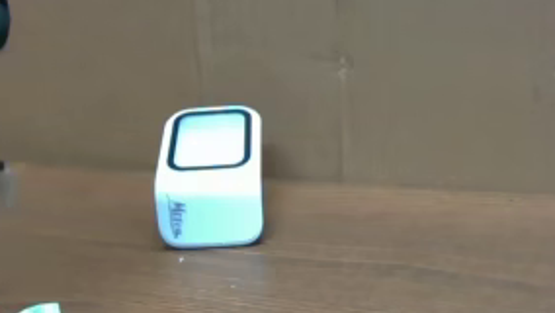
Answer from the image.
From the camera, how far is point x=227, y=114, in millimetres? It's roughly 590 mm from the lens.
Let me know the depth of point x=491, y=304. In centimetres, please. Around 43.2 cm.
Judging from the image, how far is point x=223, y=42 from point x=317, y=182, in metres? 0.170 m
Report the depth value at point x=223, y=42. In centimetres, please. It's about 64.6 cm away.
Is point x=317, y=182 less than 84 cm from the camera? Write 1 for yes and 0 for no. 1
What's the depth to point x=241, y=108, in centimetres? It's roughly 59.5 cm from the lens.
